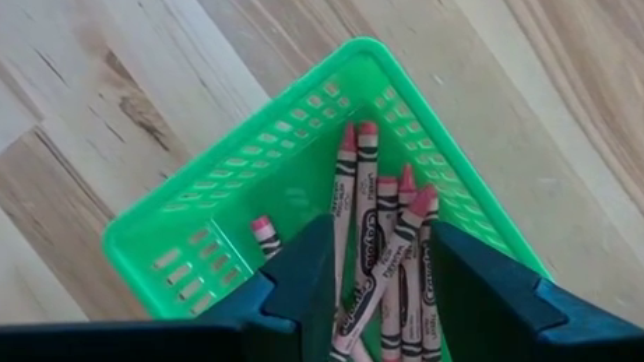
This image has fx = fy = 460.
<question>Tell me if the tool tip is pointed at the green bin @ (x=218, y=222) with no more than 3.4 cm of miss. Answer yes or no.</question>
<answer>no</answer>
<question>How far must the jaws travel forward to reach the level of the green bin @ (x=218, y=222) in cm?</question>
<answer>Approximately 8.2 cm.</answer>
